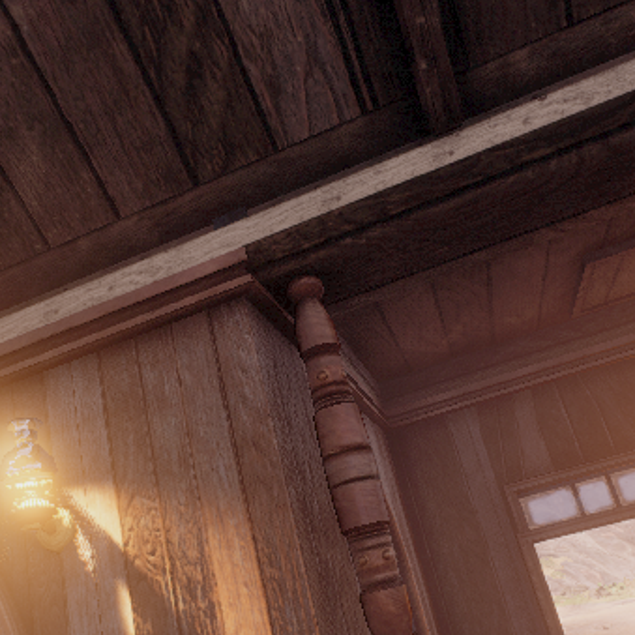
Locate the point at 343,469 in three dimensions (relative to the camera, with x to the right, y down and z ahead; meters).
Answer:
(0.12, 0.73, 2.75)

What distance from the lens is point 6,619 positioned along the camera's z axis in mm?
2843

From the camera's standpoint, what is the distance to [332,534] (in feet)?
10.6

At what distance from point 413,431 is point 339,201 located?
13.5 ft

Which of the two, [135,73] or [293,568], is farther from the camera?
[135,73]

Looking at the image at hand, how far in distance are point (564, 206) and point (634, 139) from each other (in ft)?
1.58

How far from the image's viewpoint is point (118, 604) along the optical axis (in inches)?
110

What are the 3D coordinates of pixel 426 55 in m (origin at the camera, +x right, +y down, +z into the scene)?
(0.50, -1.18, 2.97)

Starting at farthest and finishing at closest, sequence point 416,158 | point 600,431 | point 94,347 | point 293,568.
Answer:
1. point 600,431
2. point 94,347
3. point 416,158
4. point 293,568

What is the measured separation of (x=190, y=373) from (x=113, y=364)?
488 millimetres

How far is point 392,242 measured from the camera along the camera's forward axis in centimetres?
322

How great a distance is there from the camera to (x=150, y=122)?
132 inches

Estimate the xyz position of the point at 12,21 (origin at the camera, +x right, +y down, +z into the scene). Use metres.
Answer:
(-1.52, -1.44, 3.20)

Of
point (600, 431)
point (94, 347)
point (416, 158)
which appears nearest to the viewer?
point (416, 158)

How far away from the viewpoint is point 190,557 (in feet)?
9.09

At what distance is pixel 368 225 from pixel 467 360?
400cm

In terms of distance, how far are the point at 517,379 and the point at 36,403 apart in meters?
4.91

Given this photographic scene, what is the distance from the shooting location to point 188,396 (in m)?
3.09

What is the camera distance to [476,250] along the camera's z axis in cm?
352

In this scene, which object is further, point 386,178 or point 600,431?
point 600,431

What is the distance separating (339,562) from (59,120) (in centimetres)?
283

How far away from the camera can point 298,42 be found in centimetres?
319
